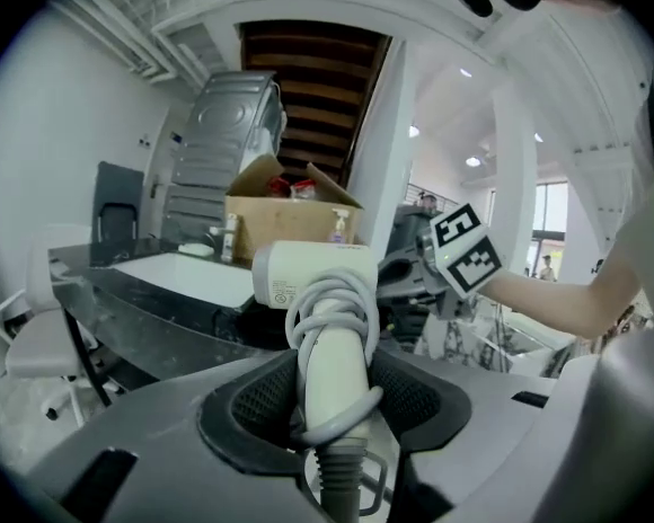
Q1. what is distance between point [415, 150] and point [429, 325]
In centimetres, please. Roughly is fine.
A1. I get 468 centimeters.

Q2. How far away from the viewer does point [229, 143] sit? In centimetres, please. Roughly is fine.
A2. The camera is 79 centimeters from point [229, 143].

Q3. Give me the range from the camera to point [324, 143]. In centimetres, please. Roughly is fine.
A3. It's about 175 centimeters away.

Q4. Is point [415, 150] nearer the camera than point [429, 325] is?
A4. no

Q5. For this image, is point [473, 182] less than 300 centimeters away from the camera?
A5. no

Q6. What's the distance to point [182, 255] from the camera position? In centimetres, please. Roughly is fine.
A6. Roughly 54 centimeters.

